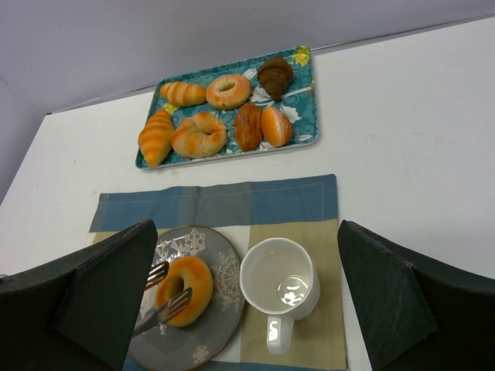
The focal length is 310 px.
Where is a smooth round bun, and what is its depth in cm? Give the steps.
Pixel: (229, 90)
Opposite edges: (206, 91), (250, 91)
Apparent span = 250 - 206 = 44 px
Actual span ~ 9.4 cm
Depth = focal length * actual span / apparent span = 310 * 9.4 / 44 = 66.2 cm
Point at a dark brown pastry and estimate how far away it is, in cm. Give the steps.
Pixel: (275, 73)
Opposite edges: (265, 88), (289, 64)
Apparent span = sqrt((289 - 265)**2 + (88 - 64)**2) = 34 px
Actual span ~ 6.6 cm
Depth = focal length * actual span / apparent span = 310 * 6.6 / 34 = 60.2 cm
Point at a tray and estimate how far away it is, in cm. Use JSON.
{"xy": [298, 103], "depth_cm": 58.7}
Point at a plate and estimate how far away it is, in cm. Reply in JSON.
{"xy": [165, 347], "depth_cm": 42.6}
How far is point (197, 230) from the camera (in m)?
0.500
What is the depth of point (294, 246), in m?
0.343
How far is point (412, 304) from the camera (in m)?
0.081
